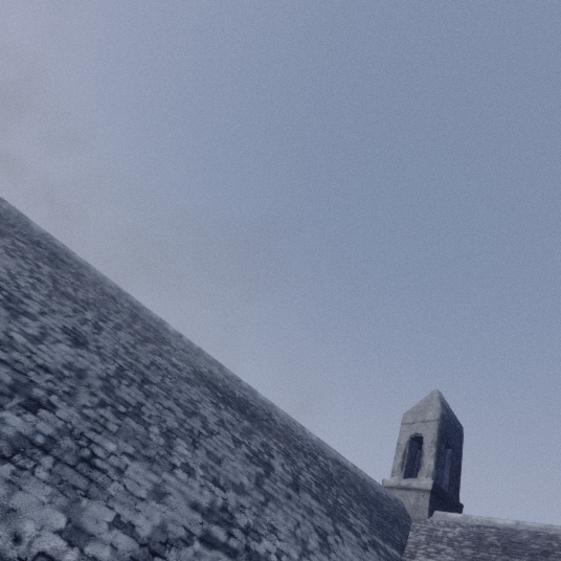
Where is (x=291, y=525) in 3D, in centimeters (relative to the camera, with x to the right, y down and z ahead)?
(20, 402, 578)

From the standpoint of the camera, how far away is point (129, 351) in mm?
6760

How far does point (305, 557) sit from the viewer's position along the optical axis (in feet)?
17.8

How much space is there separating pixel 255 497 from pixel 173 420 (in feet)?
6.07

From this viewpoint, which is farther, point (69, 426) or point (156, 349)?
point (156, 349)

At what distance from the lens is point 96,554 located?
3.49 m

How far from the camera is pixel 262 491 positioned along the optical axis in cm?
596

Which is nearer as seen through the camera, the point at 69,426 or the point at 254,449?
the point at 69,426

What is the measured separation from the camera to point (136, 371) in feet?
20.9

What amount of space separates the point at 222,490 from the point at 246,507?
0.47 m

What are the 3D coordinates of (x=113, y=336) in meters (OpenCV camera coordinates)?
(-3.27, 1.09, 6.81)

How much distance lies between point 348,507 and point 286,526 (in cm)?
254

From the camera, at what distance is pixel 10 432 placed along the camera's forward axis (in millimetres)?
3831

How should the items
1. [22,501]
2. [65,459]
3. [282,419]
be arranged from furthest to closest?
[282,419], [65,459], [22,501]

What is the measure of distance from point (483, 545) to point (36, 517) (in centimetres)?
813

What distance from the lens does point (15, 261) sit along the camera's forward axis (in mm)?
6642

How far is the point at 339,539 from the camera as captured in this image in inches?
252

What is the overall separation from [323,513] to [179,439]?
10.9 feet

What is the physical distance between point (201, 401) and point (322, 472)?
11.5 feet

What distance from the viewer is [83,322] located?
6477 mm

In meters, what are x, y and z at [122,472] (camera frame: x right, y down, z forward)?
(-1.94, 2.37, 4.39)

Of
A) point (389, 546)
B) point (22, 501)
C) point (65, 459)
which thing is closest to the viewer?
point (22, 501)
